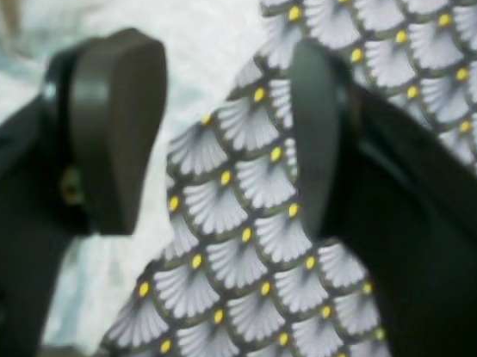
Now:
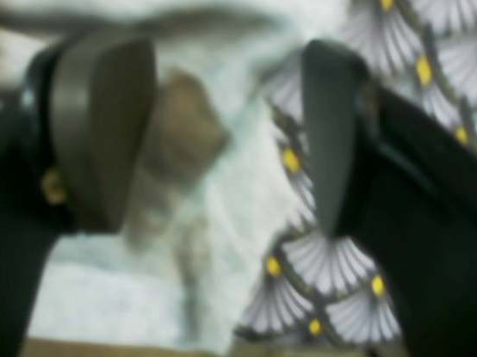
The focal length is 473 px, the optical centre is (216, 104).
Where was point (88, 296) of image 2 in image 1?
out of view
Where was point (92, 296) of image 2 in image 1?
out of view
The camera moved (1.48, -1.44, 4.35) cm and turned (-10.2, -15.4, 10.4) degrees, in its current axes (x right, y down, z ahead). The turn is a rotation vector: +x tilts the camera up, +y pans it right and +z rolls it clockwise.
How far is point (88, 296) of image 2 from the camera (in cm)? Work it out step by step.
Same point in image 1: out of view, so can't triangulate
Estimated depth: about 14.3 cm
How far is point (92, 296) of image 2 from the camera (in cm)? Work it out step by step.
Same point in image 1: out of view, so can't triangulate
Estimated depth: about 14.4 cm
